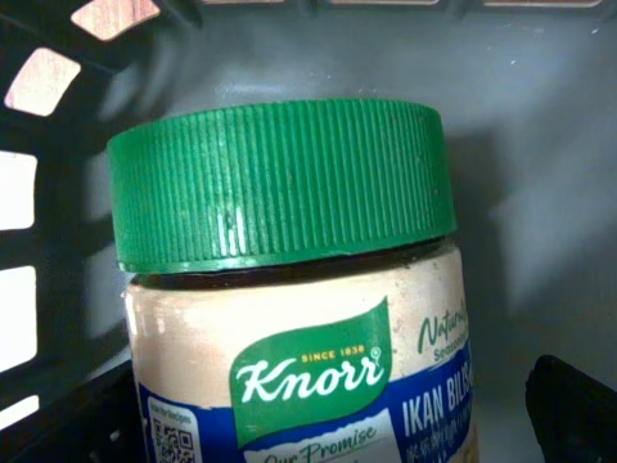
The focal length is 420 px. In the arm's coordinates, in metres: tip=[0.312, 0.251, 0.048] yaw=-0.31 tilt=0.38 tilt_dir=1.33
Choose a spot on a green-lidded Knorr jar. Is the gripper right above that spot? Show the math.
Green-lidded Knorr jar: pixel (300, 336)
Spot straight below the gripper: (337, 379)
Offset right in the picture ≈ -0.005 m
Offset up in the picture ≈ 0.021 m
Picture right, in the arm's axes = (cos(yaw), sin(yaw)) = (cos(-0.31), sin(-0.31)) = (0.952, -0.305)
Picture up, in the arm's axes = (-sin(yaw), cos(yaw)) = (0.305, 0.952)
Move = offset right × picture right + offset up × picture up = -0.005 × (0.952, -0.305) + 0.021 × (0.305, 0.952) = (0.002, 0.022) m
New position = tip + move = (0.312, 0.251) + (0.002, 0.022) = (0.314, 0.273) m
Distance to move = √(0.002² + 0.022²) = 0.022 m
Lined up (within 0.02 m)? 0.022 ≥ 0.02, so no
